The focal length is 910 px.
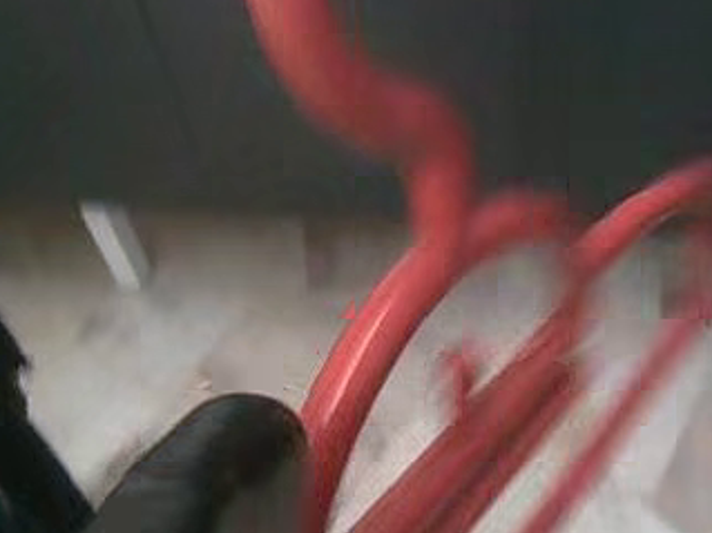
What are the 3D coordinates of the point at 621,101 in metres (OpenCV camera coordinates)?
(0.264, -0.165, 0.894)

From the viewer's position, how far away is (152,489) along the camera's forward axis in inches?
3.03

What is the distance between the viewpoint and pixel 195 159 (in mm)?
1109

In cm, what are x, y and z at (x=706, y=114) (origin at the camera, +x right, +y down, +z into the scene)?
(34.5, -15.1, 87.3)

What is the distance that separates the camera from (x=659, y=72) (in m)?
0.866

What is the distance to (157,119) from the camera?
1.086 m

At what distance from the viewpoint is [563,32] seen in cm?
87.5

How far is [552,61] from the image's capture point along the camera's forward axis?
893mm

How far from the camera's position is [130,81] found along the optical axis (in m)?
1.060

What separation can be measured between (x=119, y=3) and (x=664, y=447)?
76.1 cm

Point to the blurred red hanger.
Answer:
(451, 400)

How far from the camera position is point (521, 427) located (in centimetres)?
18.6
